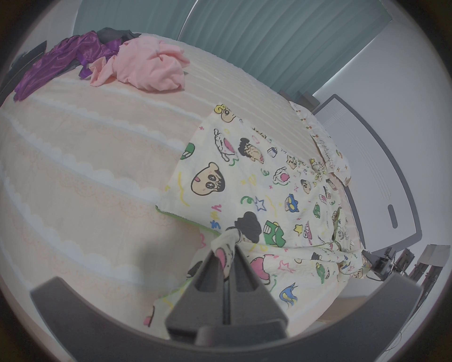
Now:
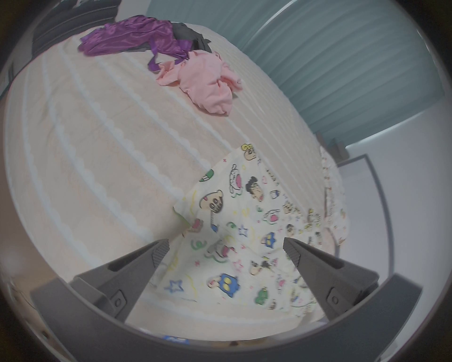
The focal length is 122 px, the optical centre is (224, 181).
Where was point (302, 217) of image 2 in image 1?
[308, 168]
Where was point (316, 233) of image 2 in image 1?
[327, 181]
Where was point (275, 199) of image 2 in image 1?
[276, 157]
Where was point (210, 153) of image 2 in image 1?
[177, 129]
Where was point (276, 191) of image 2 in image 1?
[273, 149]
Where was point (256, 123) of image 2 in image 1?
[218, 91]
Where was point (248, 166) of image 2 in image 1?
[232, 128]
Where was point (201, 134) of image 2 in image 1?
[158, 113]
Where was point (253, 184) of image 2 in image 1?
[247, 146]
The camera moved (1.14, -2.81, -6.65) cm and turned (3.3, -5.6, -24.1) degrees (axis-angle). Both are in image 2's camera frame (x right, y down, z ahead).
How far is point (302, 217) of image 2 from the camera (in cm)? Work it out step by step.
Same point in image 1: (308, 168)
Lens distortion: too large to triangulate
Estimated depth ≈ 37.2 cm
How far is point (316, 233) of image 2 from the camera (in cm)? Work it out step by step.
Same point in image 1: (327, 181)
Lens distortion: too large to triangulate
Estimated depth ≈ 40.9 cm
